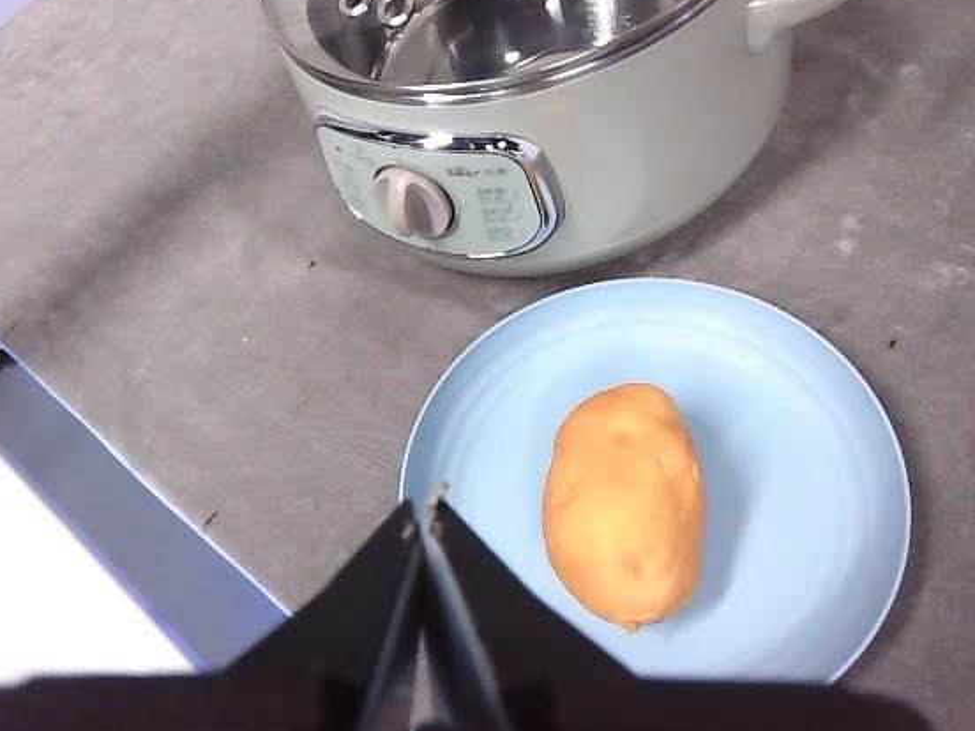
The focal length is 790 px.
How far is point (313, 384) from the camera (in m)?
0.43
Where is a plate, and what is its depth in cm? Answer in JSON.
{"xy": [808, 475], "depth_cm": 32.8}
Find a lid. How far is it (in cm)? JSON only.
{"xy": [551, 16], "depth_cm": 46.5}
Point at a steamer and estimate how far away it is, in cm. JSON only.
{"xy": [640, 158], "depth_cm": 33.9}
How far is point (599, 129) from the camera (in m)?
0.32
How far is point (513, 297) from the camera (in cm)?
42.1
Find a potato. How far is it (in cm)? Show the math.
Position in the image: (626, 504)
Opposite edges: (624, 384), (624, 627)
Size in pixels = 627 − 384 = 243 px
Actual size ≈ 9.3 cm
Depth = focal length × actual size ÷ size in pixels = 790 × 9.3 ÷ 243 = 30.2 cm
